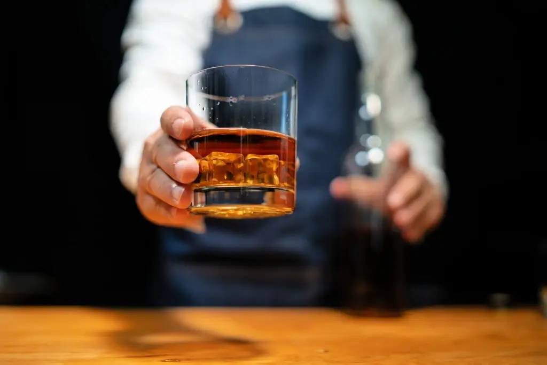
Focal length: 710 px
### Along the viewing direction, how far away is the drinking glass at <243, 141>? Give it in m.
0.455

### How much jaw opening does the drinking glass at <243, 141> require? Give it in m.
0.072

